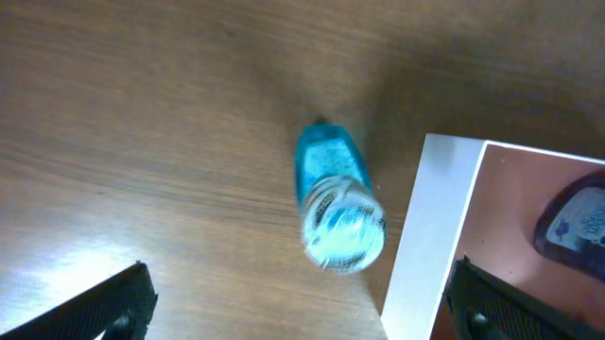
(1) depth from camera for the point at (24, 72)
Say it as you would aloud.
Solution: twenty-eight centimetres
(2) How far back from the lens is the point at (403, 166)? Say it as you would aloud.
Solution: twenty-nine centimetres
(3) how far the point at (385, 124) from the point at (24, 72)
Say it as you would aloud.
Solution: thirty-three centimetres
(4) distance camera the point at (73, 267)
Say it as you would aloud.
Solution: thirty-one centimetres
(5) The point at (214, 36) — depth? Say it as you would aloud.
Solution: twenty-seven centimetres
